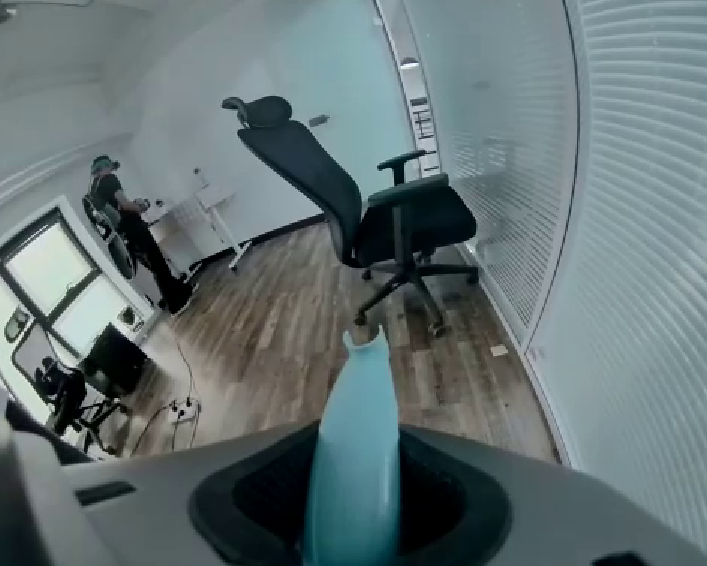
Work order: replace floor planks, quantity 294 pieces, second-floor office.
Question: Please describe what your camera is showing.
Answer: A tilted wide-angle view shows a room with a wood-look floor, black office chairs, a person standing near a white table by the windows, a frosted glass wall on the right, and a light blue gripper part in the foreground.

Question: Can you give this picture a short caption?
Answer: Tilted gripper view of an office

Question: Which is farther away in this picture, point 468,119 or point 268,237? Use a full sentence.
Answer: Between point 268,237 and point 468,119, the one that lies farther from the camera is point 268,237.

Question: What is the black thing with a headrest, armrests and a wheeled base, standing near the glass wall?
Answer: It is an office chair.

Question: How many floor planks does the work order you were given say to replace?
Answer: The work order says to replace 294 pieces.

Question: Find the distance between the office chair at 382,214 and the camera. In millimetres, please. No need to be exact. Tell me briefly.
Answer: The office chair at 382,214 sits 1059 mm from the camera.

